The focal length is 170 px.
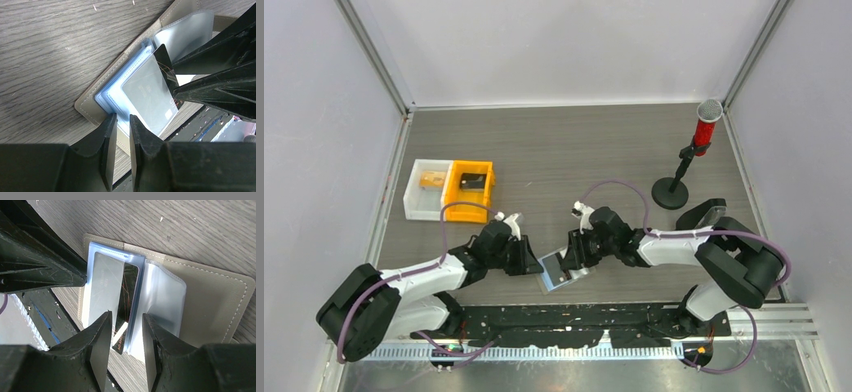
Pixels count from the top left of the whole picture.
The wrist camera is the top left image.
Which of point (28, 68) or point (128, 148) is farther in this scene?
point (128, 148)

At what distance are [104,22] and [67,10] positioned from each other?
2.7cm

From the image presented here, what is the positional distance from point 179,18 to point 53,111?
14.5 centimetres

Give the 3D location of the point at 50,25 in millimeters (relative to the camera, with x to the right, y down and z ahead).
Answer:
(-45, -41, 99)

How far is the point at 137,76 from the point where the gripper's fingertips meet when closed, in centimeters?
3.8

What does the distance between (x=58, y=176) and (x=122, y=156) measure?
0.16m

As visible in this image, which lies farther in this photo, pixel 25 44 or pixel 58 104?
pixel 58 104

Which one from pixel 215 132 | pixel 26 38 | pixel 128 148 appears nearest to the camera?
pixel 26 38

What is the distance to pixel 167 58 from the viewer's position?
15.4 cm

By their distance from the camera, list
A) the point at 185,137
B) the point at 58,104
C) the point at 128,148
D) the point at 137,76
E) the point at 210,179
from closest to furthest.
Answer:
1. the point at 210,179
2. the point at 58,104
3. the point at 137,76
4. the point at 128,148
5. the point at 185,137

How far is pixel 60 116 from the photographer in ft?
0.40

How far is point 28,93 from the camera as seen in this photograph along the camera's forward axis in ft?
0.34

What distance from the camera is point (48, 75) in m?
0.11

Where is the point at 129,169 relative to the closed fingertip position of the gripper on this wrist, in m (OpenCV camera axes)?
(0.008, 0.068, 0.055)

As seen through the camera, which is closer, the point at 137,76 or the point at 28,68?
the point at 28,68

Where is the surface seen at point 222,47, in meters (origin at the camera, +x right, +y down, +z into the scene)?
(0.085, -0.043, 0.156)

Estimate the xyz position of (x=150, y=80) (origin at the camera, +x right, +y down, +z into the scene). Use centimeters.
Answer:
(1.9, -1.3, 15.0)

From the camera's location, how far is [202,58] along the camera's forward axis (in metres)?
0.17

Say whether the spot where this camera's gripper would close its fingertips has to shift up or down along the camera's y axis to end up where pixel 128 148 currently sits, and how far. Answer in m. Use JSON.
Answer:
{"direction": "down", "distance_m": 0.036}

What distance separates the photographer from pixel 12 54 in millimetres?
92

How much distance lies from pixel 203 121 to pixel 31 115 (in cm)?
28.6

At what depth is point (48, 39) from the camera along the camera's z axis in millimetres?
101

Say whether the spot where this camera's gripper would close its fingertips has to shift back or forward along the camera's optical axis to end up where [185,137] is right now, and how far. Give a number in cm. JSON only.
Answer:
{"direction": "forward", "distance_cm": 13.2}

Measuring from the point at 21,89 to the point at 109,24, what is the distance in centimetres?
7.3

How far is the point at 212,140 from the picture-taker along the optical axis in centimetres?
37.4

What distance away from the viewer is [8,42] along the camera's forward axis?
0.09 meters

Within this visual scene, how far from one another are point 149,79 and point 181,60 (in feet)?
0.15
